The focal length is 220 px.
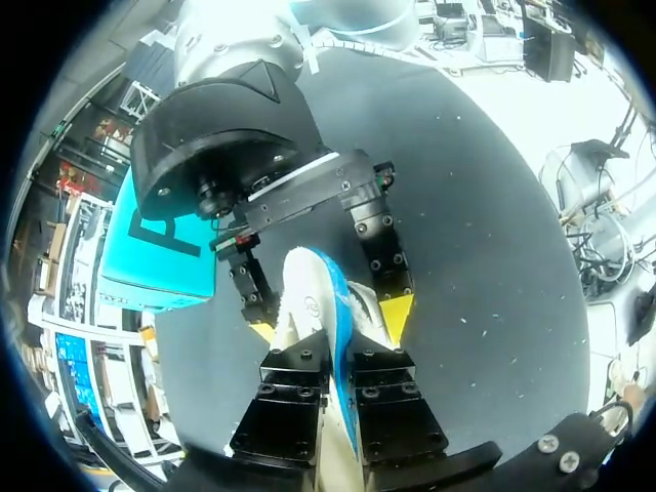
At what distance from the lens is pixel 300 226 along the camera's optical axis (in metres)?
0.199

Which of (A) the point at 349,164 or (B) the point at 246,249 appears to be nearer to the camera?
(A) the point at 349,164

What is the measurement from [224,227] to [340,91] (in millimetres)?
238

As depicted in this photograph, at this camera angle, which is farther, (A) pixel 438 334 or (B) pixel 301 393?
(A) pixel 438 334

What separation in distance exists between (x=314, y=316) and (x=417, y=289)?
76 mm

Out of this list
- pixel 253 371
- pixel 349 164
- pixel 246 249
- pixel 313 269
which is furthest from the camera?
pixel 253 371

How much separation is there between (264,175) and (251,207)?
25mm

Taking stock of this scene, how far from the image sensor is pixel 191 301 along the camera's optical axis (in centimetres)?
23.8

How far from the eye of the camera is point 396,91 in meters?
0.196

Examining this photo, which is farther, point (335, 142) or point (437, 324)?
point (335, 142)

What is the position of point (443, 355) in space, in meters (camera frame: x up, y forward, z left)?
(-0.071, 0.124, -0.075)

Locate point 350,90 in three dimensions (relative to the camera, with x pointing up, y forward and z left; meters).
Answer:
(0.213, 0.227, -0.020)

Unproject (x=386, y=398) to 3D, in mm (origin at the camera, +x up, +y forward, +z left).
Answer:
(-51, 61, -18)

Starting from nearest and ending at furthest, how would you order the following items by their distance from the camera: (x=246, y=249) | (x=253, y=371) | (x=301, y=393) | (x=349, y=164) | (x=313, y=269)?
(x=301, y=393), (x=349, y=164), (x=313, y=269), (x=246, y=249), (x=253, y=371)

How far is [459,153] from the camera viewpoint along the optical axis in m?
0.152

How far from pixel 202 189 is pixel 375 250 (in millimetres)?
83

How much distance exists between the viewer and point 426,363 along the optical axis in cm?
12.7

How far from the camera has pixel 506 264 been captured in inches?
4.69

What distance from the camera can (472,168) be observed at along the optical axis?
14.5 cm

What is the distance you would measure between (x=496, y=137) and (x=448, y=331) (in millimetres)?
177

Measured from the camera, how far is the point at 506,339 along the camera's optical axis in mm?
107

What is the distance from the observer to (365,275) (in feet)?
0.532

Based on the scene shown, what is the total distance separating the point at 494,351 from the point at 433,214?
112mm
